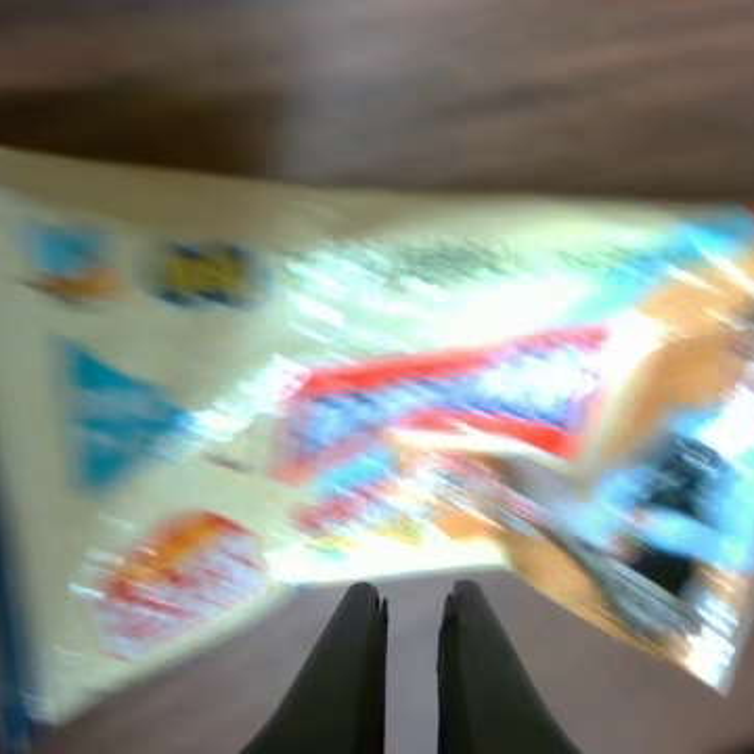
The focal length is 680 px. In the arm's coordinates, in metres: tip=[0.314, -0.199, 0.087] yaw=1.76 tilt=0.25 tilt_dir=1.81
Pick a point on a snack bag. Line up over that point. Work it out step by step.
Snack bag: at (285, 386)
Spot straight below the gripper: (312, 367)
Error right in the image ≈ -0.007 m
Error up in the image ≈ -0.005 m
Image right, in the arm's axes = (cos(yaw), sin(yaw)) = (cos(1.76), sin(1.76)) = (-0.188, 0.982)
Image up, in the arm's axes = (-sin(yaw), cos(yaw)) = (-0.982, -0.188)
Move = error right × image right + error up × image up = -0.007 × (-0.188, 0.982) + (-0.005) × (-0.982, -0.188) = (0.006, -0.006) m
Target = tip + move = (0.314, -0.199) + (0.006, -0.006) = (0.320, -0.205) m
Distance to move = √(0.006² + (-0.006)²) = 0.008 m
Lined up before the move (within 0.02 m)? 0.008 < 0.02, so yes
